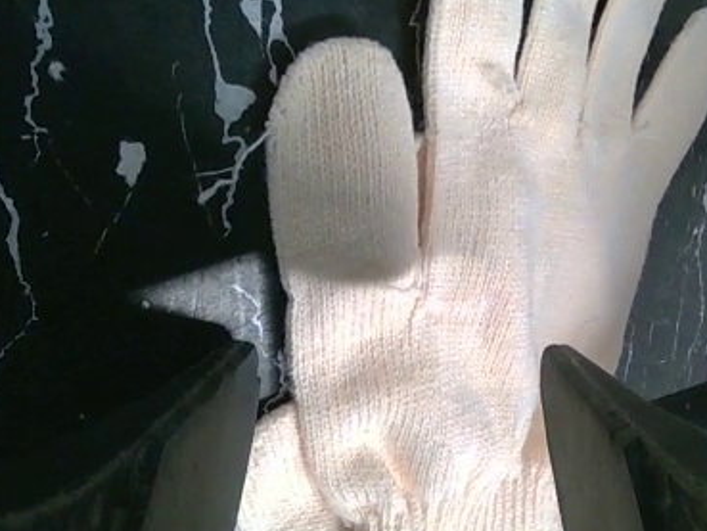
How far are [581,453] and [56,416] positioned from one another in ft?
0.287

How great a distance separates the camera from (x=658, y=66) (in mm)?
216

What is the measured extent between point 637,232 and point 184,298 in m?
0.141

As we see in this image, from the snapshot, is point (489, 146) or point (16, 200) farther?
point (489, 146)

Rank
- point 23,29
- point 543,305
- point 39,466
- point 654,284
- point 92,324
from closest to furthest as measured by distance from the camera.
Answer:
point 39,466, point 23,29, point 92,324, point 543,305, point 654,284

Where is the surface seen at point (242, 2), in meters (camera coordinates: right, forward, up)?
(-0.019, 0.129, 0.045)

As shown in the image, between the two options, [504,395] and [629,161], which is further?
[629,161]

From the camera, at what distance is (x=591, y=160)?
19.2 cm

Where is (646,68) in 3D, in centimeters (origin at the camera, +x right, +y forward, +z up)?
(8.5, 21.2, 5.7)

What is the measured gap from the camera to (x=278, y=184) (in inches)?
5.55

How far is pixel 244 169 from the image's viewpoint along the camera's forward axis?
140mm

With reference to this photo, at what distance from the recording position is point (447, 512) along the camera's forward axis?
0.184 m

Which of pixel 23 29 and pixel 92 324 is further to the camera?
pixel 92 324

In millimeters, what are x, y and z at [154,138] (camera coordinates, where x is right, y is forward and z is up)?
(-33, 127, 21)

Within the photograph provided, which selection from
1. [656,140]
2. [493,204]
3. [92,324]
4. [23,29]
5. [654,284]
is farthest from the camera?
[654,284]

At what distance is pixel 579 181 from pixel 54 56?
5.07 inches

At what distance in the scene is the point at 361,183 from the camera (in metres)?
0.147

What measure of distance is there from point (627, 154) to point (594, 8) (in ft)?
0.141

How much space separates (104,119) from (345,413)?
7.9 centimetres

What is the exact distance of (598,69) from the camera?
18.9 cm

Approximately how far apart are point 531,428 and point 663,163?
8.9cm

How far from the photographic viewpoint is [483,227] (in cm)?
16.6

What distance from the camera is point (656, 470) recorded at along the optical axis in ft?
0.270
